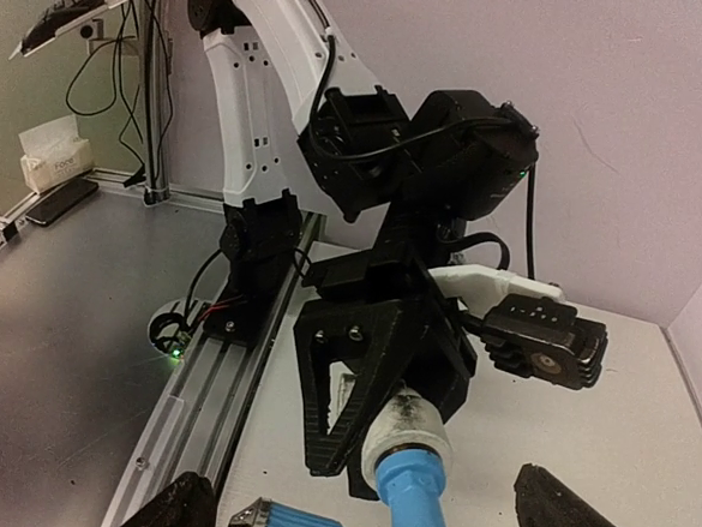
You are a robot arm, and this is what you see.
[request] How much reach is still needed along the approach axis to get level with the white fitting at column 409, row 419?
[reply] Approx. 2.3 inches
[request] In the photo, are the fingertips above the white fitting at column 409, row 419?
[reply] No
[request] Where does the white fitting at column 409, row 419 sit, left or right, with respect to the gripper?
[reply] Right
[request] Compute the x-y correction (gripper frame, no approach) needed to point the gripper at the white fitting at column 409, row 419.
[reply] 0.7 inches to the right, 1.2 inches down
